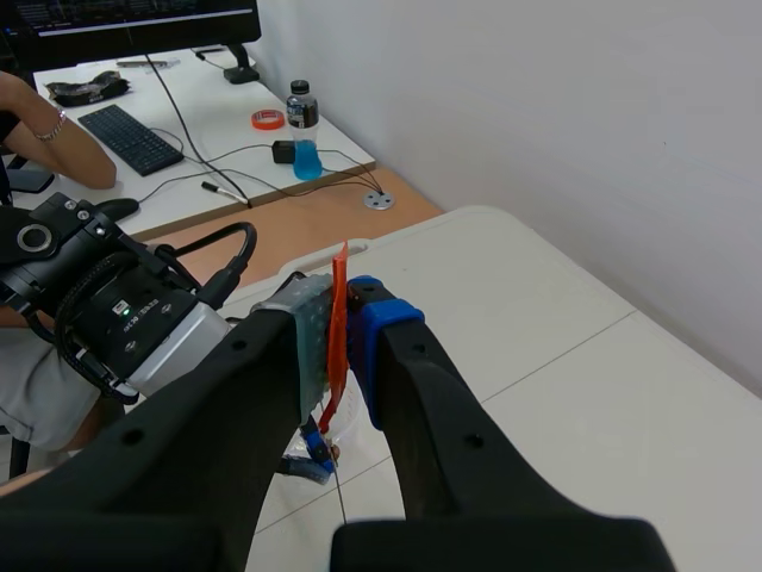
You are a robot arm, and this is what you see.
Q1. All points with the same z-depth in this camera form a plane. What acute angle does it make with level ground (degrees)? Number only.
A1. 46

